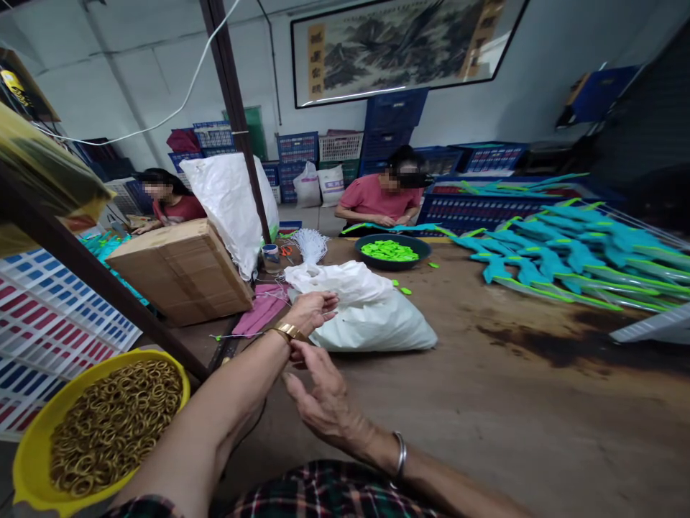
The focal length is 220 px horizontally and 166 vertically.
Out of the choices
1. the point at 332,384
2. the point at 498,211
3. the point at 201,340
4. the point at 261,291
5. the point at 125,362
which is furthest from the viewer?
the point at 498,211

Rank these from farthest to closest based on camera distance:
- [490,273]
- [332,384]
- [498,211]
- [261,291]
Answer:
[498,211]
[490,273]
[261,291]
[332,384]

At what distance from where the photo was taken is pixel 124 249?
43.9cm

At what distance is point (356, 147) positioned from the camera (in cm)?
334.0

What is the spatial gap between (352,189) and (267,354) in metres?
1.375

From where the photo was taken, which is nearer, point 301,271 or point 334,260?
point 301,271

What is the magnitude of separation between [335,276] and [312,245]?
0.604 m

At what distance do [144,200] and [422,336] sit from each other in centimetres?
474.9

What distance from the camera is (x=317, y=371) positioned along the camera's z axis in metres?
0.266

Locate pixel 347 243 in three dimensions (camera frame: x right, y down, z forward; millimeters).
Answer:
(2, -107, 1287)

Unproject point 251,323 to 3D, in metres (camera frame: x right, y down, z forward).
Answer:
(-0.298, 0.286, 0.683)

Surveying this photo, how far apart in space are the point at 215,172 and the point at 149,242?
331mm

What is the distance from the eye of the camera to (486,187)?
2.117 m

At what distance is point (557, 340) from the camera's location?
875mm

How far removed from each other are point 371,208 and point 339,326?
1.153m

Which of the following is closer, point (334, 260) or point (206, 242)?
point (206, 242)

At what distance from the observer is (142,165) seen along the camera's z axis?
3413 millimetres

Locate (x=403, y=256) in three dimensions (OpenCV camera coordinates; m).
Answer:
(0.240, -0.014, 1.164)

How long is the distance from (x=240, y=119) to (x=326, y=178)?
2.869m

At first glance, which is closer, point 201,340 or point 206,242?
point 206,242

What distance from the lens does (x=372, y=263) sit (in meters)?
1.135

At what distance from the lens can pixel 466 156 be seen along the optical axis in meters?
3.614

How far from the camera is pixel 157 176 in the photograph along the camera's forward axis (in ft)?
2.938
